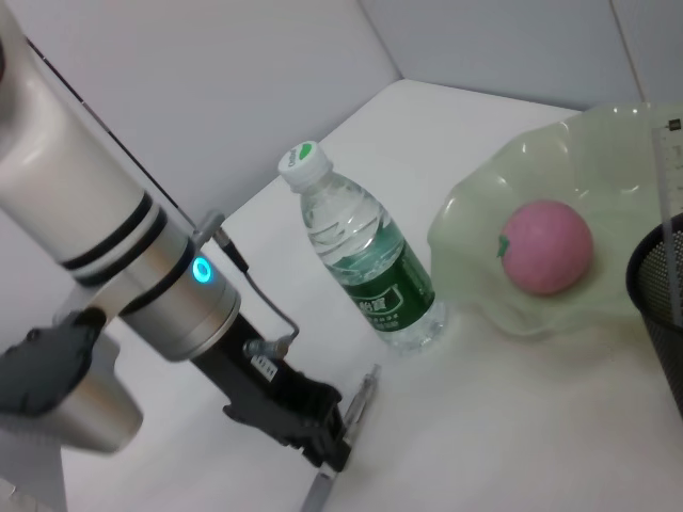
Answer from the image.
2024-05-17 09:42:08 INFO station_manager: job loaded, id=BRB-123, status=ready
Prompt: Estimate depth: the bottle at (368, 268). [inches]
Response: Approximately 17.6 in.

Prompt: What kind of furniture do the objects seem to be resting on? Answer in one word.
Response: Table

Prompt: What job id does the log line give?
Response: BRB-123

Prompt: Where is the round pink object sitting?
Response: The round pink object is in the pale green, wavy-edged bowl.

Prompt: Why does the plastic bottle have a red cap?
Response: The bottle's cap is actually white with a green mark on top, not red.

